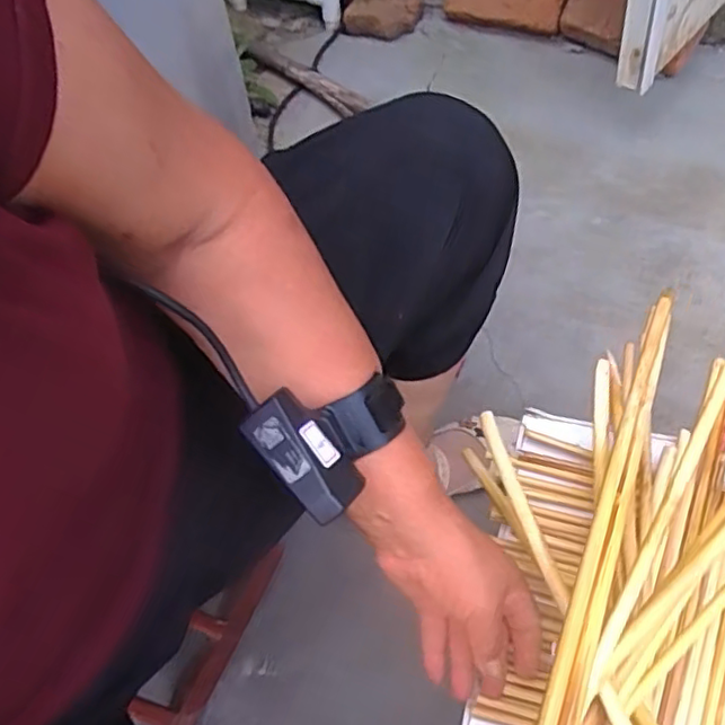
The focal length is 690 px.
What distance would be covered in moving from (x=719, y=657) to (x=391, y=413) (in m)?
0.300

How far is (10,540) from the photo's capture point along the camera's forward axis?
26.6cm

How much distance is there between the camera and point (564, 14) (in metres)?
1.322

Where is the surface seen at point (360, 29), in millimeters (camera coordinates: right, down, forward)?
(-1, -660, 1419)

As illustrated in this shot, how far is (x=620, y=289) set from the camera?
0.988m

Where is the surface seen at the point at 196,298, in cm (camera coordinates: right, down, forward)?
(-8.5, -3.3, 36.9)

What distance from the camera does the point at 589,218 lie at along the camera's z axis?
42.07 inches

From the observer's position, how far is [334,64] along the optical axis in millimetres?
1455

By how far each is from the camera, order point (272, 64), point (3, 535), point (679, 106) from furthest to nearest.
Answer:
point (272, 64), point (679, 106), point (3, 535)

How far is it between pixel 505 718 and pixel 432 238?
349 mm

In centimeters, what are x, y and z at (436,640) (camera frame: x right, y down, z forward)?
(5.1, 19.0, 45.5)

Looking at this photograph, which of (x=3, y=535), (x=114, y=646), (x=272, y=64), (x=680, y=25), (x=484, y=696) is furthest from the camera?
(x=272, y=64)

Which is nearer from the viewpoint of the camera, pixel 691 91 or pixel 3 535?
pixel 3 535

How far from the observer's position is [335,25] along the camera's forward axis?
4.743 ft

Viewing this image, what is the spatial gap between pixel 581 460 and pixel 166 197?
0.397 m

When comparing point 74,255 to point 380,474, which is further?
point 380,474

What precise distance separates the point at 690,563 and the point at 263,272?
28.9 centimetres

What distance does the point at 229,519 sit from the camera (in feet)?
1.502

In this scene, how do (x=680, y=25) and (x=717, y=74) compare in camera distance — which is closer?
(x=680, y=25)

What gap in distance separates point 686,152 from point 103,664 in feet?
3.716

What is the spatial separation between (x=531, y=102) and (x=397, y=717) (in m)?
1.056

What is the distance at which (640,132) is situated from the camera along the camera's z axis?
3.884 feet

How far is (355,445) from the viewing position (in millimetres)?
387
